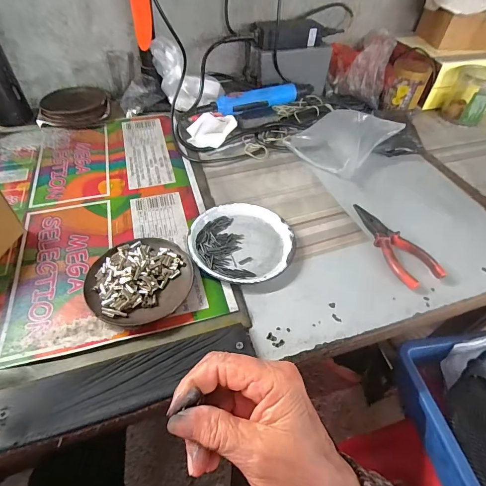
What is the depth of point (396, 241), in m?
0.41
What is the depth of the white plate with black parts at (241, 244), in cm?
41.1
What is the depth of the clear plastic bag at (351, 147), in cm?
56.4
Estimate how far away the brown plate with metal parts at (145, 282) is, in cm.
35.7
